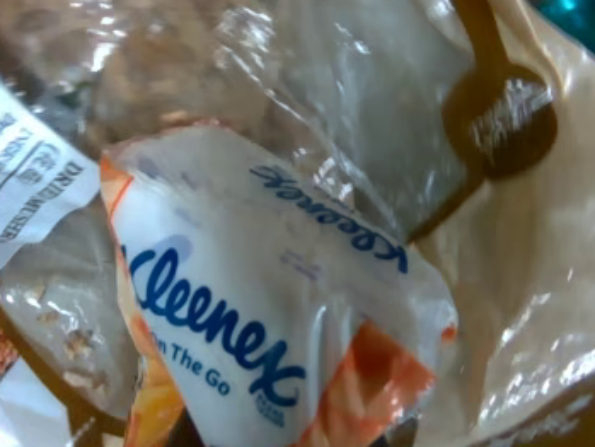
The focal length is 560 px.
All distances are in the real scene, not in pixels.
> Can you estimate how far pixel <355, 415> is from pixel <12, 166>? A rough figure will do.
Approximately 8cm.
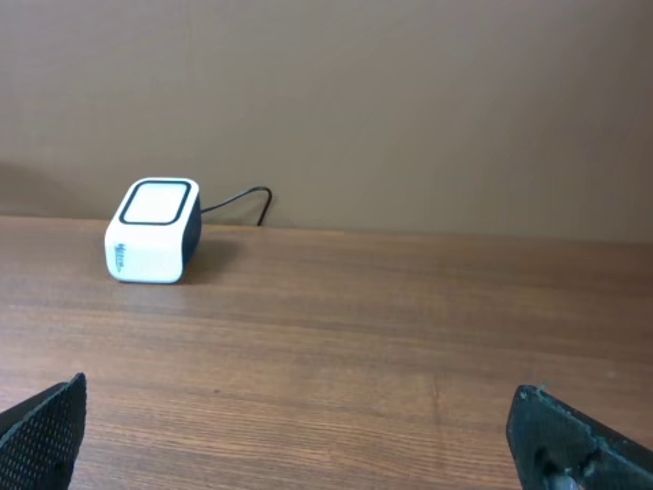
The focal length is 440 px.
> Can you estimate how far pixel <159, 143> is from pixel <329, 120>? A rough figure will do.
Approximately 24cm.
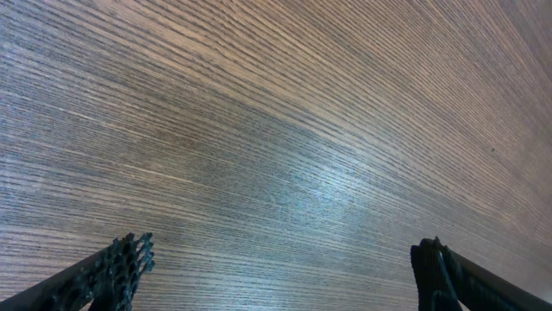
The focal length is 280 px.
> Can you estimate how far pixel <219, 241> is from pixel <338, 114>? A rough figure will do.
Approximately 10cm.
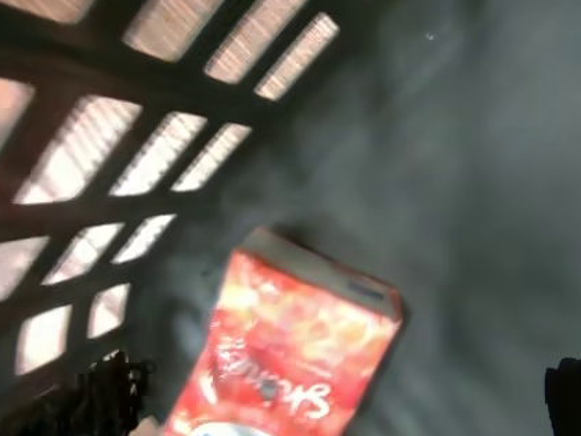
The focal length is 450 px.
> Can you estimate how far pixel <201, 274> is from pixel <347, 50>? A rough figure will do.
Approximately 9cm.
